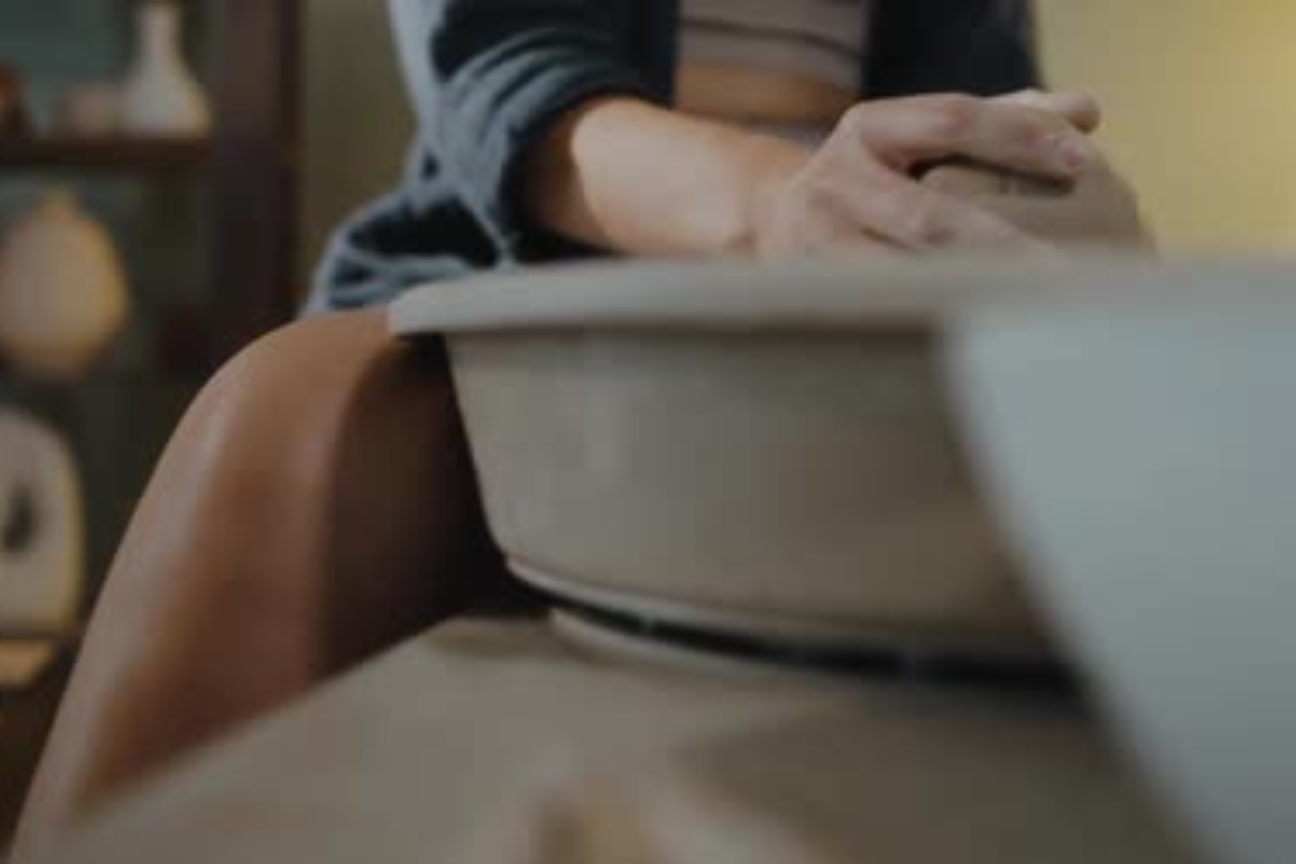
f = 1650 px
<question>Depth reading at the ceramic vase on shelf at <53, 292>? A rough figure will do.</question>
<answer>1.77m</answer>
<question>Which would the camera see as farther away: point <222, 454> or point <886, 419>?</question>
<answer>Point <222, 454></answer>
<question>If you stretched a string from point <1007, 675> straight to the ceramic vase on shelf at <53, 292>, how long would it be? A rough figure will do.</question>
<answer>1.54m</answer>
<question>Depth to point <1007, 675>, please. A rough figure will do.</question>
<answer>0.46m</answer>
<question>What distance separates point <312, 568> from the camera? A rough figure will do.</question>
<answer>0.56m</answer>
